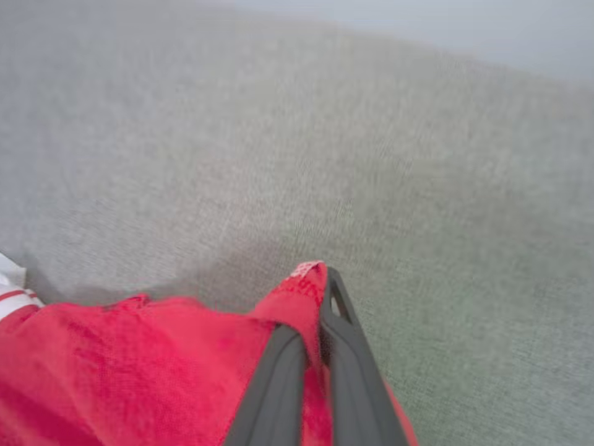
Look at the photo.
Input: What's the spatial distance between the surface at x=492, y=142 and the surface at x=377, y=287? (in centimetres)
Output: ~11.8 cm
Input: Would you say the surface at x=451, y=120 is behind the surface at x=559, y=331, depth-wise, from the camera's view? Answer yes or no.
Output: Yes.
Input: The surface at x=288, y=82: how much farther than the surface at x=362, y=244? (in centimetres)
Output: 3.5 cm.
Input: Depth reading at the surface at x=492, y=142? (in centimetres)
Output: 18.4 cm.
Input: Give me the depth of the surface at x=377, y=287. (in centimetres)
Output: About 17.4 cm from the camera.
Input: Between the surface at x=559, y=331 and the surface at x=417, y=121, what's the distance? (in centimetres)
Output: Just about 14.8 cm.
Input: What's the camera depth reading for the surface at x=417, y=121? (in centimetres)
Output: The camera is 19.4 cm from the surface at x=417, y=121.
